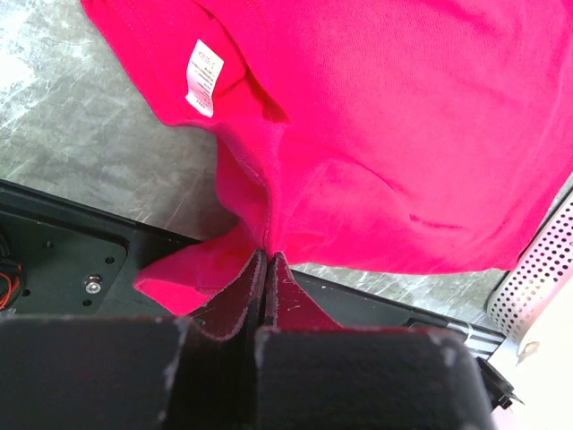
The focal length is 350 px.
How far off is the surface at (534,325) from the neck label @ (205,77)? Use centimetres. Approximately 58.6 cm.
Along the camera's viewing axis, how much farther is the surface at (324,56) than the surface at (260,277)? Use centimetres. Approximately 14.0 cm.
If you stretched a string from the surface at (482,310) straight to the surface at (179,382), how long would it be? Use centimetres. Approximately 70.9 cm.
